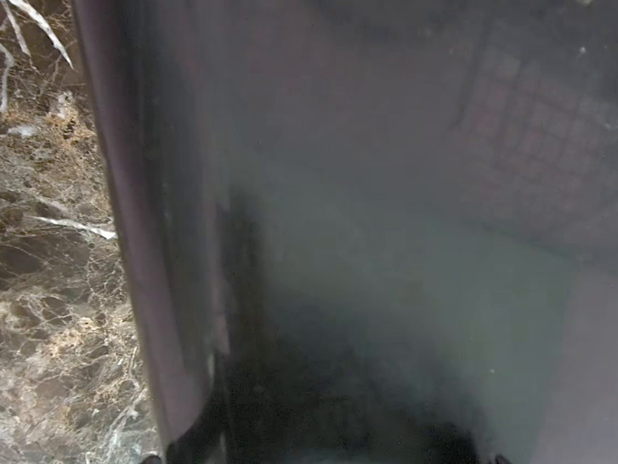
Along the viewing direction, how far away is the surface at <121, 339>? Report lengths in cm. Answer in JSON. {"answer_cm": 24.3}
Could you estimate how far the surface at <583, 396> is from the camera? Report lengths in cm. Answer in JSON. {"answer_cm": 10.4}
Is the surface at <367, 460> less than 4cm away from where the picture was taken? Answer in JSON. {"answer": false}
